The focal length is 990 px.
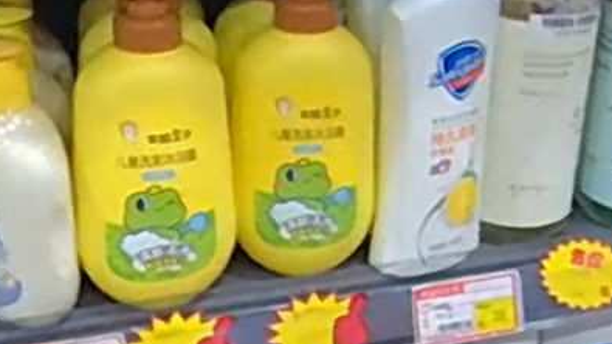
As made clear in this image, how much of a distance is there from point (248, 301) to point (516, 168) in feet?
0.62

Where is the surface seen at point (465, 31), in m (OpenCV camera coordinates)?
(0.093, -0.081, 0.572)

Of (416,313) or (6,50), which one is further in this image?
(416,313)

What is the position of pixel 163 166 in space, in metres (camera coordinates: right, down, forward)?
(-0.077, -0.003, 0.539)

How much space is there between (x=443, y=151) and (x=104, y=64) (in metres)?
0.20

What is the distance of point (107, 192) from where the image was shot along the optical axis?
542 mm

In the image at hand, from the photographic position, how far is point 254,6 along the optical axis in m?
0.61

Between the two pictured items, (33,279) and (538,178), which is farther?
(538,178)

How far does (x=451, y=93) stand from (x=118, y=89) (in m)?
0.19

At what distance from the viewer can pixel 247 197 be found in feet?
1.95

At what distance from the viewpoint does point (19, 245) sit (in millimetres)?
537

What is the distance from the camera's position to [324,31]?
0.56m

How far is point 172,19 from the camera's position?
53.2cm

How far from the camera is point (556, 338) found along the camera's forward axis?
74.3cm

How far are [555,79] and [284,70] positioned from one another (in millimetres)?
169

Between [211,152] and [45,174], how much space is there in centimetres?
8.9

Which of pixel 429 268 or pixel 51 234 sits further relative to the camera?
pixel 429 268

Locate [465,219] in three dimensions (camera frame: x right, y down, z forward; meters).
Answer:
(0.103, 0.030, 0.636)

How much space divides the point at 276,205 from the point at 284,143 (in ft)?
0.13

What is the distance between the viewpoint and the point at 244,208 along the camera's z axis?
59.6cm

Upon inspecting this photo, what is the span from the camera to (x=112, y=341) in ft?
1.88
